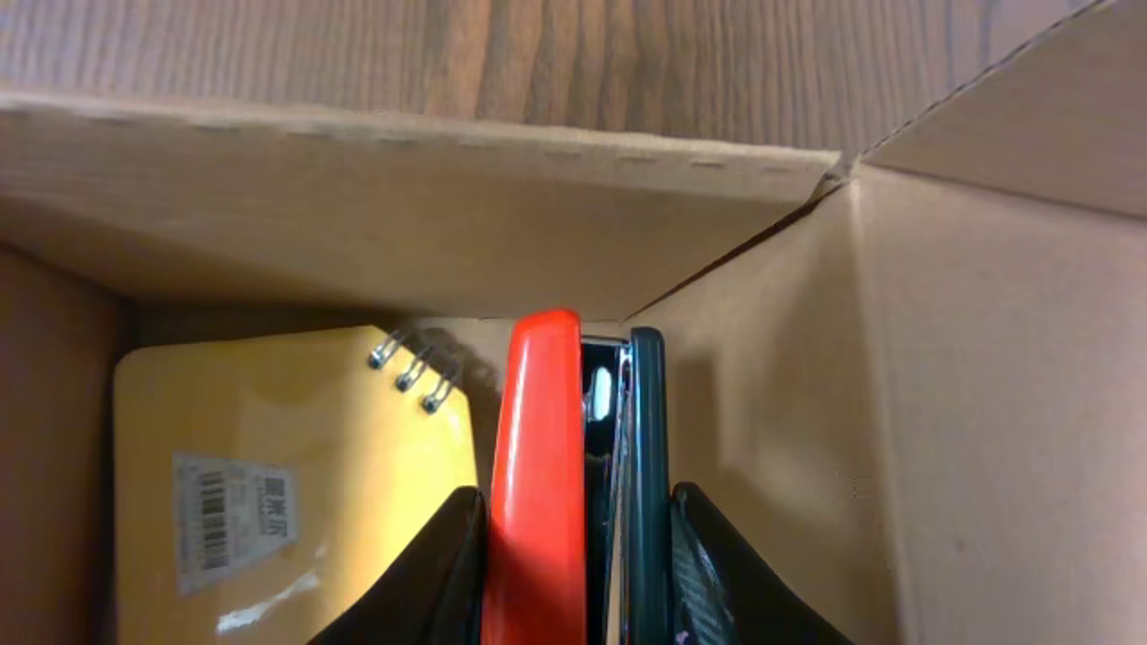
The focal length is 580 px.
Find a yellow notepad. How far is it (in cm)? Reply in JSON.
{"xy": [293, 464], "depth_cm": 13.7}
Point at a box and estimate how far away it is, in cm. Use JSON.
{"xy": [893, 301], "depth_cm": 8.1}
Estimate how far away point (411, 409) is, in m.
0.145
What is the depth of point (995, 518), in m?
0.079
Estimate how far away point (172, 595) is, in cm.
12.7
